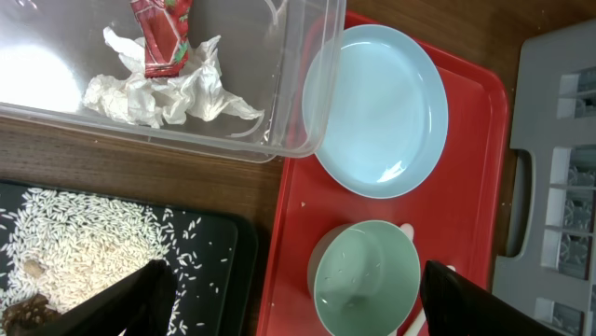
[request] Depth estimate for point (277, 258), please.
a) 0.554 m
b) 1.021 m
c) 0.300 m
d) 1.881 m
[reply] c)
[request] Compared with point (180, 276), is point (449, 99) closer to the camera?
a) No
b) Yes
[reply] a)
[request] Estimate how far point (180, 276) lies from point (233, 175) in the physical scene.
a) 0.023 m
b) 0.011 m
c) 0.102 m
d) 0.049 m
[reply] c)
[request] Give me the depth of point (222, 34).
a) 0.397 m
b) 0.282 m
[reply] b)
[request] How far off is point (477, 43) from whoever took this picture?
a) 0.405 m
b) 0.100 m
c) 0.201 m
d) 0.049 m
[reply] a)
